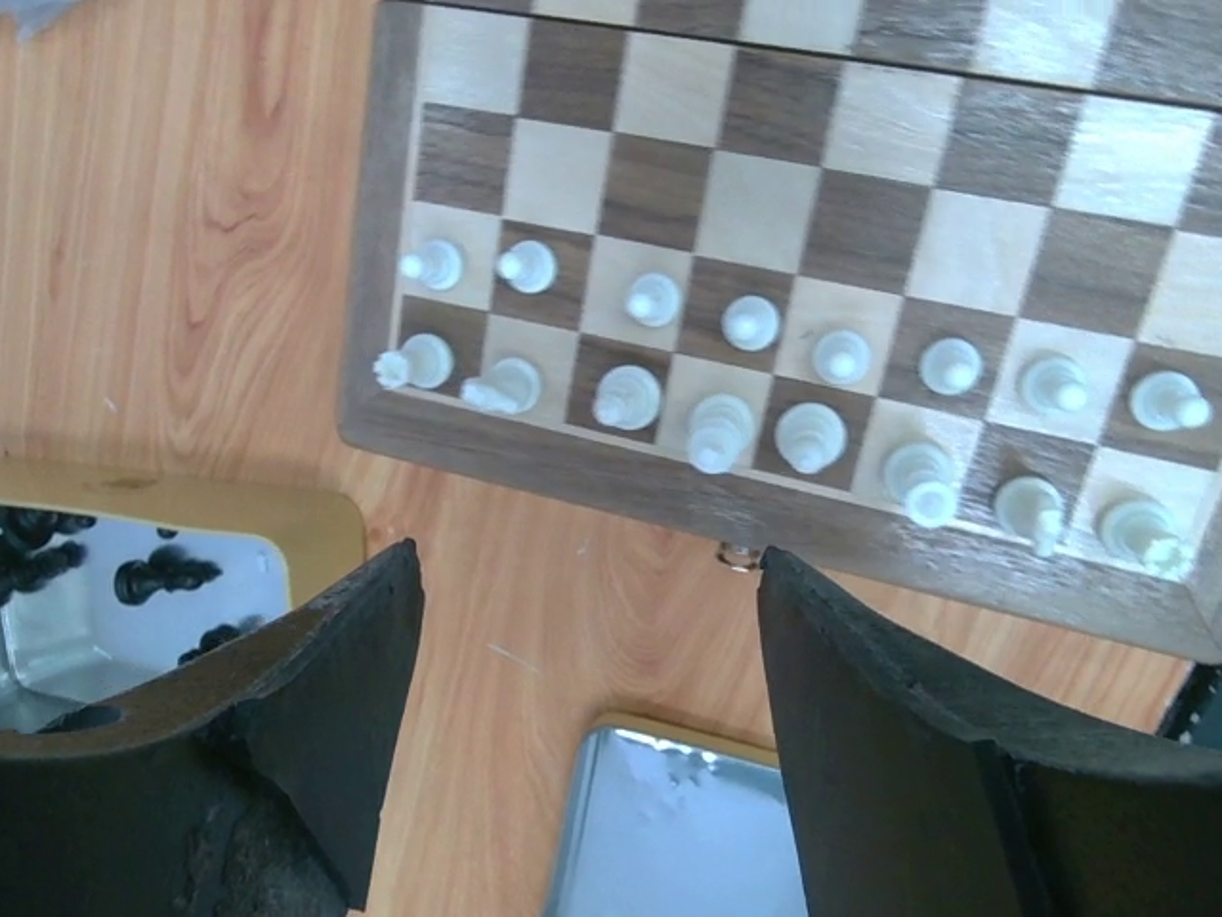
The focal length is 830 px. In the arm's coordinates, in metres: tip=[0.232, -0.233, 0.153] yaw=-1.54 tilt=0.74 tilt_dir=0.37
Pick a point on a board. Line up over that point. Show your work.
Board: pixel (1125, 234)
Going straight down, the gripper lands at: (697, 452)
Gap right in the image: about 0.111 m
Gap up in the image: about 0.066 m
Image right, in the arm's axes = (cos(yaw), sin(yaw)) = (cos(-1.54), sin(-1.54)) = (0.031, -1.000)
Image up, in the arm's axes = (-sin(yaw), cos(yaw)) = (1.000, 0.031)
Move = gap right * image right + gap up * image up = 0.111 * (0.031, -1.000) + 0.066 * (1.000, 0.031) = (0.069, -0.109) m
Target = tip + move = (0.232, -0.233) + (0.069, -0.109) = (0.301, -0.342) m
Length of the move = sqrt(0.069^2 + (-0.109)^2) = 0.129 m
Lined up before moving (within 0.02 m)? 0.129 >= 0.02, so no
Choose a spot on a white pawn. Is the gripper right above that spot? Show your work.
White pawn: pixel (1169, 405)
Going straight down, the gripper lands at: (697, 452)
Gap right in the image: about 0.123 m
Gap up in the image: about 0.022 m
Image right, in the arm's axes = (cos(yaw), sin(yaw)) = (cos(-1.54), sin(-1.54)) = (0.031, -1.000)
Image up, in the arm's axes = (-sin(yaw), cos(yaw)) = (1.000, 0.031)
Move = gap right * image right + gap up * image up = 0.123 * (0.031, -1.000) + 0.022 * (1.000, 0.031) = (0.026, -0.122) m
Target = tip + move = (0.232, -0.233) + (0.026, -0.122) = (0.258, -0.355) m
Length of the move = sqrt(0.026^2 + (-0.122)^2) = 0.125 m
Lined up (within 0.02 m)? 0.125 >= 0.02, so no
